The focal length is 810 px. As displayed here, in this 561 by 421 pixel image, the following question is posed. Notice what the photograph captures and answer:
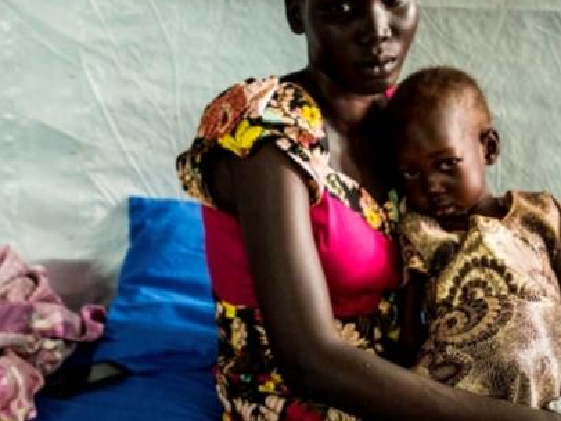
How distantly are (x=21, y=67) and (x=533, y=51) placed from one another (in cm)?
111

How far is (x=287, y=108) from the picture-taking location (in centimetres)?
116

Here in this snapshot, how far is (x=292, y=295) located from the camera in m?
1.07

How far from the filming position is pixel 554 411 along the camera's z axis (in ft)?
3.71

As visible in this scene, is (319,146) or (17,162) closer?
(319,146)

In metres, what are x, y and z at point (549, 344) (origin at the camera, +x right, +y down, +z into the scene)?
(0.39, 0.19, 1.21)

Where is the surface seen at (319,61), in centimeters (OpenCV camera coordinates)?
(6, -23, 126)

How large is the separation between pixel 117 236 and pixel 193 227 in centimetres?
21

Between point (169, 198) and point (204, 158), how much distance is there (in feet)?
2.31

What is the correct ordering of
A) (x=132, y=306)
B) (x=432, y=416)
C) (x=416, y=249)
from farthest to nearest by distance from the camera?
(x=132, y=306) > (x=416, y=249) > (x=432, y=416)

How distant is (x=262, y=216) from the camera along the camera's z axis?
42.7 inches

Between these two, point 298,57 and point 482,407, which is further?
point 298,57

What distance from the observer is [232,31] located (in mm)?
1809

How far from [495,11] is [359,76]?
26.6 inches

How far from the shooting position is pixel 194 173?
117cm

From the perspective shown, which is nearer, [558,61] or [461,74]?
[461,74]

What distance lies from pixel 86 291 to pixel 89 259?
3.2 inches

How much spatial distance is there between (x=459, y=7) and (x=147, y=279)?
879 millimetres

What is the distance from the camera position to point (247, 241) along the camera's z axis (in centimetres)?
110

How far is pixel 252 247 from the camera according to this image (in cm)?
109

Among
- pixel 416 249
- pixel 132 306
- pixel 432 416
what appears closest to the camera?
pixel 432 416

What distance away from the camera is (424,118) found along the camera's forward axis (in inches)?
50.6

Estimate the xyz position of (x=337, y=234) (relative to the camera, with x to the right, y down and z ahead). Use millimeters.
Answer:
(79, 35, 1159)
